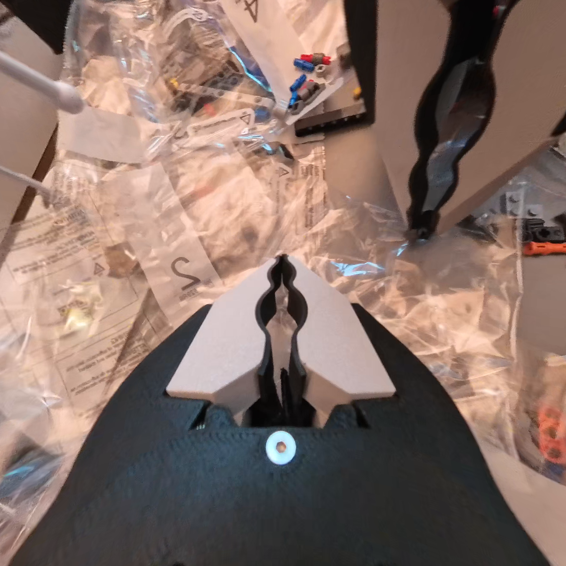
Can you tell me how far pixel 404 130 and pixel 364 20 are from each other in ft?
0.134

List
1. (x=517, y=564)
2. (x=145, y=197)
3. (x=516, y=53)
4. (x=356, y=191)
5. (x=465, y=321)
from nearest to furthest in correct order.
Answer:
(x=517, y=564)
(x=516, y=53)
(x=465, y=321)
(x=356, y=191)
(x=145, y=197)

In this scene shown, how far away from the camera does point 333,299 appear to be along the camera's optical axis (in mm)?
97

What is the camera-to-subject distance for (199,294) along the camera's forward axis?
6.44 inches

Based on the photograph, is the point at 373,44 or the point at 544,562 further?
the point at 373,44

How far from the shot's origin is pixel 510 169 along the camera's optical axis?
8.9 centimetres

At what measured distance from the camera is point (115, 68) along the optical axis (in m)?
0.198

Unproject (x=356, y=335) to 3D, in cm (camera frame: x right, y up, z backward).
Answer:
(2.5, -1.8, -8.1)

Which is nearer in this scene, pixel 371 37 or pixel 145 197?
pixel 371 37

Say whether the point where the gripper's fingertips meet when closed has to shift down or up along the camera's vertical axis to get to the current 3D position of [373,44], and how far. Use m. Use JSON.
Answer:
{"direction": "up", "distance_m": 0.074}

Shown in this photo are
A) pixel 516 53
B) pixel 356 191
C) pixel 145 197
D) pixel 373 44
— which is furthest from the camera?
pixel 145 197

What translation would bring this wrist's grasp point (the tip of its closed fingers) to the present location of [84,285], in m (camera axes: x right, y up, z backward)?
(-0.159, -0.017, -0.038)

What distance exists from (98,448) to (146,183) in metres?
0.183

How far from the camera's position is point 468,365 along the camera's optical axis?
127 mm

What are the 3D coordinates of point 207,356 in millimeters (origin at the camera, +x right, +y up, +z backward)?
(-23, -23, -73)

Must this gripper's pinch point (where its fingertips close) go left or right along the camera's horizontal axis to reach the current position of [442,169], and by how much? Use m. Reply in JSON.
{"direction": "right", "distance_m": 0.099}

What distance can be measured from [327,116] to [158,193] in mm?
134

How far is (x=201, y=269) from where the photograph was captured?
0.539 ft

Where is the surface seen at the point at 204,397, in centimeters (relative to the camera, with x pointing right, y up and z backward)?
(-2.1, -3.0, -6.3)

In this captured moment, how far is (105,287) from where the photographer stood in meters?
0.189

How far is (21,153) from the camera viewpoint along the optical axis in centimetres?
25.7

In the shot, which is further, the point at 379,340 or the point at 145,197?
the point at 145,197

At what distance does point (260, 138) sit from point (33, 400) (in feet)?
0.901

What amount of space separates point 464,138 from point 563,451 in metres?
0.169

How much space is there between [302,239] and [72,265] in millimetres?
182

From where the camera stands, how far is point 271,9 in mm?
188

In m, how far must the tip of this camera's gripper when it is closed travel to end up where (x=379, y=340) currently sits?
0.087
